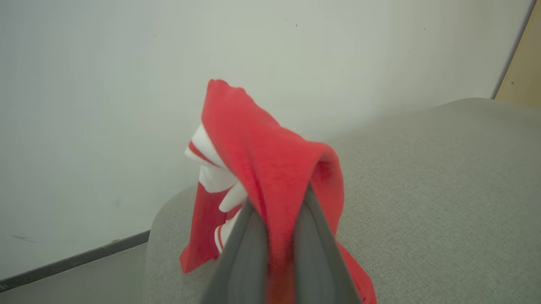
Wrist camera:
camera depth of pixel (x=312, y=96)	72.2 cm
range pixel (x=104, y=185) to the seat at (x=422, y=190)	78.3 cm
camera-to-seat at (x=422, y=190) distance	34.2 cm
measured depth of pixel (x=323, y=30)	61.5 cm
pixel (x=104, y=185)-to-pixel (x=412, y=60) depth gap	21.0 cm
pixel (x=417, y=89) to pixel (x=157, y=210) straight line	117.4 cm
